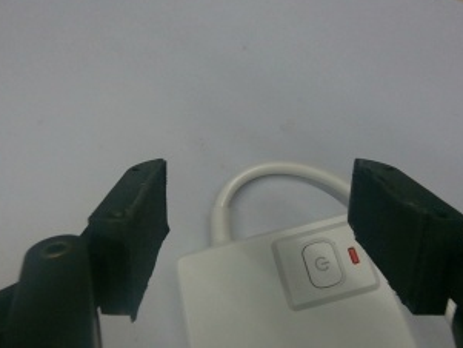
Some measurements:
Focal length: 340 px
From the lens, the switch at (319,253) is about 14 centimeters away.
